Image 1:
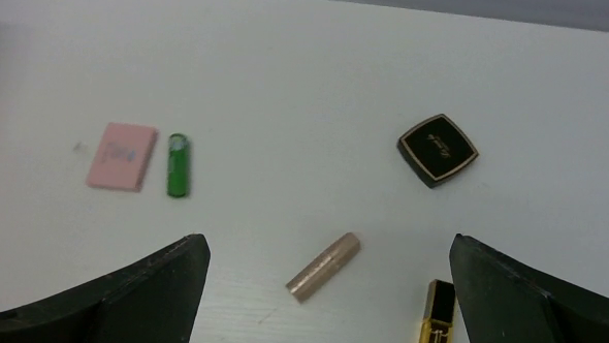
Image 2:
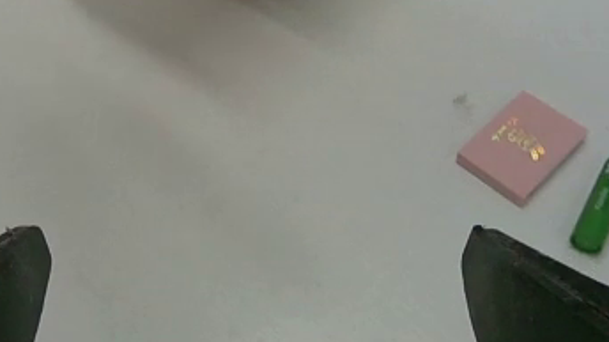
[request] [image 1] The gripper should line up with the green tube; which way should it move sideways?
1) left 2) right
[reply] 1
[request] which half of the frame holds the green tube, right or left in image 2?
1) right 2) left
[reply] 1
